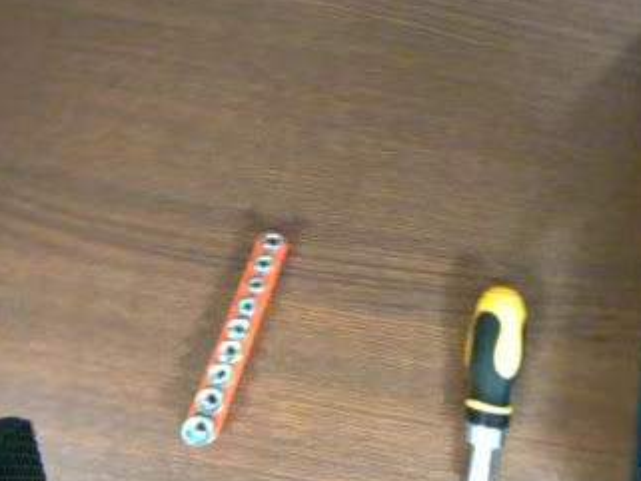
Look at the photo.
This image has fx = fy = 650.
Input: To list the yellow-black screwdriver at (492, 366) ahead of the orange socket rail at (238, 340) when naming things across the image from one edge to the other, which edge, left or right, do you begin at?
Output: right
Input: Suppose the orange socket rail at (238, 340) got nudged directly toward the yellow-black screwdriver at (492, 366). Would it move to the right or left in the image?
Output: right
